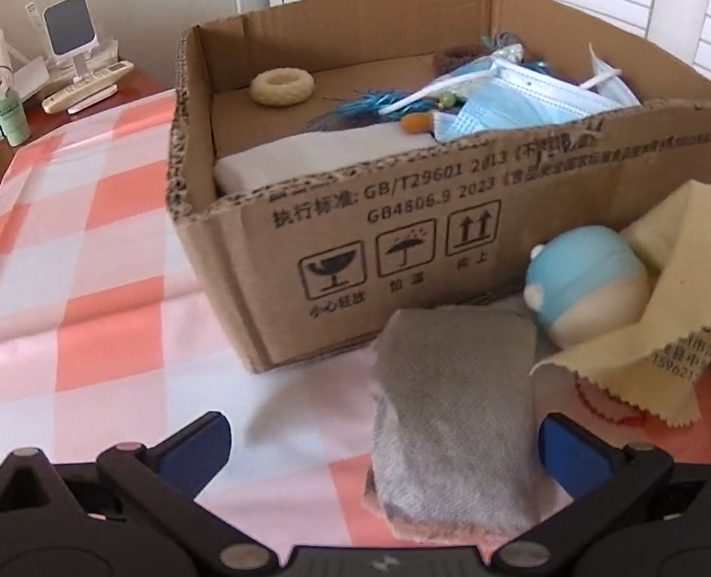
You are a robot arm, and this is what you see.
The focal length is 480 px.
> is the cardboard box located at <517, 208> more distant from the lens than the folded grey towel located at <453, 418>
Yep.
> The yellow cloth located at <689, 291> to the folded grey towel located at <453, 418>, how far, in cm?
8.2
> From this vantage point, how far off is the yellow cloth located at <689, 291>, in cm?
11.6
> how far between pixel <355, 314> and the cardboard box located at <517, 208>
Give it in cm.
6.7
> Does pixel <115, 200> appear closer to the camera than pixel <147, 297> in this picture?
Nope.
> How far from the camera would you say the pale folded cloth located at <301, 160> is, in cm?
21.2
